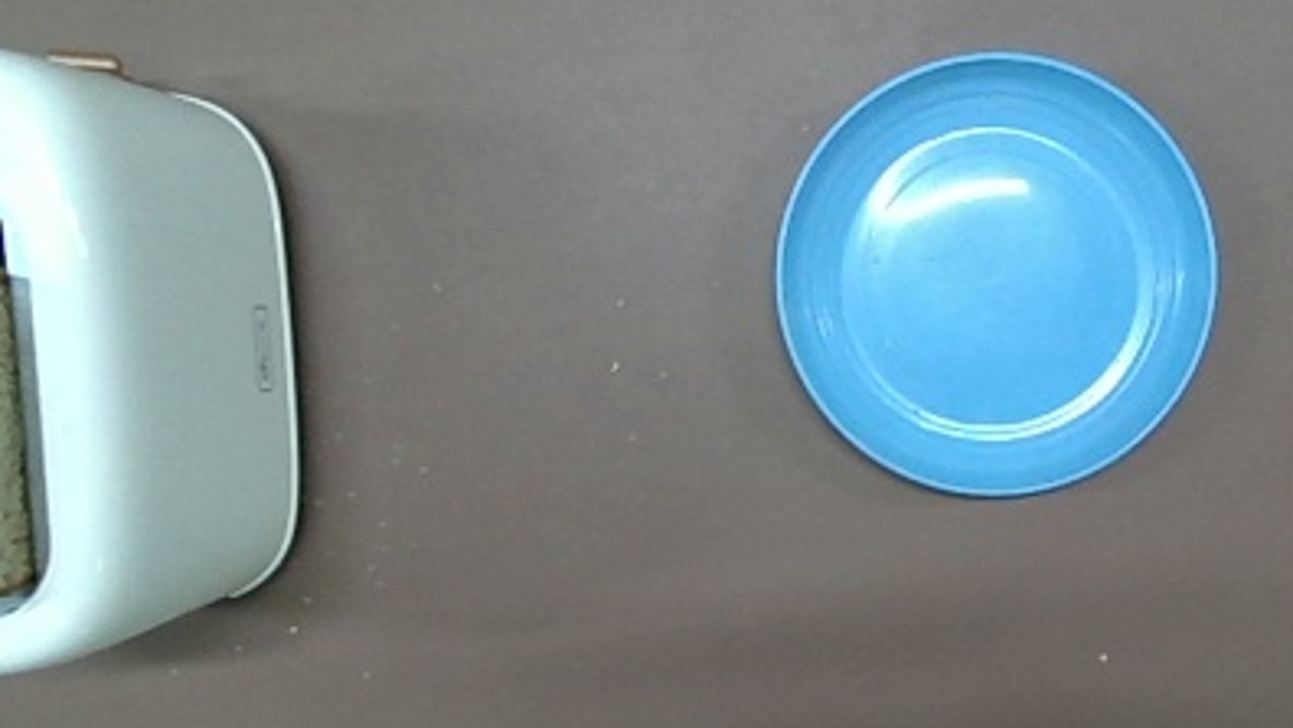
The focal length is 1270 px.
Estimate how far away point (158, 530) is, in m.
0.47
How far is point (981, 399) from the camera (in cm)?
58.7
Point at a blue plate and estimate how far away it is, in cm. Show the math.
Location: (1000, 233)
Opposite edges: (841, 430), (1153, 118)
Size in the image = sqrt((1153 - 841)^2 + (430 - 118)^2) = 441 px
Actual size ≈ 19.7 cm
Distance from the camera = focal length * actual size / size in the image = 1270 * 19.7 / 441 = 56.7 cm
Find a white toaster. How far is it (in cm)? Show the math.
Location: (122, 200)
Opposite edges: (42, 60), (42, 664)
Size in the image = 664 - 60 = 604 px
Actual size ≈ 21.3 cm
Distance from the camera = focal length * actual size / size in the image = 1270 * 21.3 / 604 = 44.8 cm
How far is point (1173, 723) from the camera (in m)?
0.61
